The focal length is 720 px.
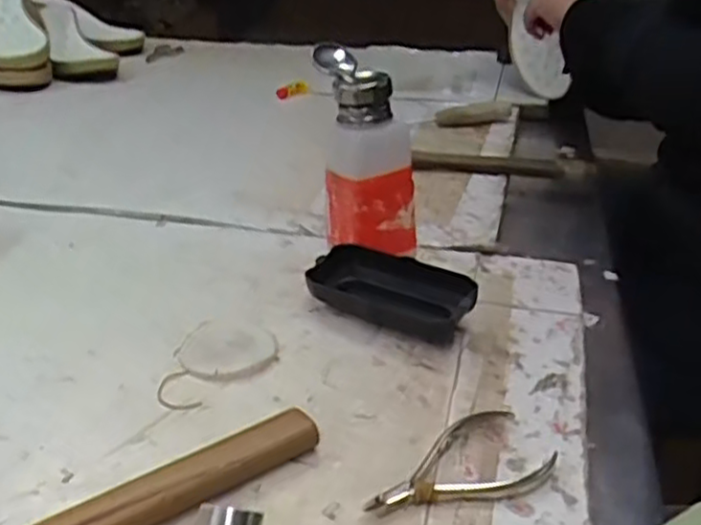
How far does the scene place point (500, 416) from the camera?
1.270ft

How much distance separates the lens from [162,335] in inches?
18.35

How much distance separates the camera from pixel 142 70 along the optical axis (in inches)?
44.83

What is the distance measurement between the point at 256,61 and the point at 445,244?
2.109 ft

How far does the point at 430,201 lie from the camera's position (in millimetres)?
646

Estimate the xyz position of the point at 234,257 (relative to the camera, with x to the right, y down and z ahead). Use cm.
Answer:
(-8.9, -0.4, 55.3)

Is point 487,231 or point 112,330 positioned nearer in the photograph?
point 112,330

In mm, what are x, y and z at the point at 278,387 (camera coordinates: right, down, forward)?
(-42, 73, 419)

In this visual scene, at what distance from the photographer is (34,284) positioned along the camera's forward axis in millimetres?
526

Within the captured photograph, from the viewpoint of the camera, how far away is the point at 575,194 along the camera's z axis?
29.03 inches

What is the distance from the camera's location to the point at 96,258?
554 millimetres

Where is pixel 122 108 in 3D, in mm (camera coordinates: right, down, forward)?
(-335, -225, 1056)

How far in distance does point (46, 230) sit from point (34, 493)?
12.50 inches

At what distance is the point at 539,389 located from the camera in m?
0.415

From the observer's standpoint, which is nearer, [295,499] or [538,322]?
[295,499]

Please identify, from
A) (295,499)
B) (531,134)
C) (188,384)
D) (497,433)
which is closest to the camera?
(295,499)

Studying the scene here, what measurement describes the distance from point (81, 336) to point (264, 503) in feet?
0.624

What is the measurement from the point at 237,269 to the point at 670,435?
0.675 metres

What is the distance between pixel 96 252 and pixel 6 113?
0.574m

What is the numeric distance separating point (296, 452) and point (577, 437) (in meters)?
0.149

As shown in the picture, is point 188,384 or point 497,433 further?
point 188,384

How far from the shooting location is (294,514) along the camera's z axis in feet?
1.090

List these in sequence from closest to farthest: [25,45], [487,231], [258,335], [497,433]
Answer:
[497,433] < [258,335] < [487,231] < [25,45]
